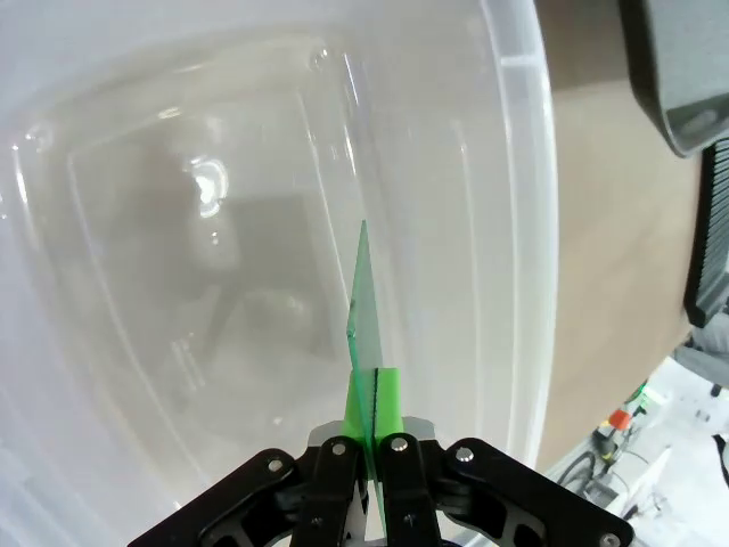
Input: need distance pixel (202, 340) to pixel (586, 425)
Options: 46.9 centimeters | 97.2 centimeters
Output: 46.9 centimeters
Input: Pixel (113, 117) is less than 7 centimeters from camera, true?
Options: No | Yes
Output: No
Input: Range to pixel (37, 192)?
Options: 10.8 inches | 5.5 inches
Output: 5.5 inches
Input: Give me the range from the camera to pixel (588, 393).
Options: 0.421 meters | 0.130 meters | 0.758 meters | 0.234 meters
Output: 0.421 meters
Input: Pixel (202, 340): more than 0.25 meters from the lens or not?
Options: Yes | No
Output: No
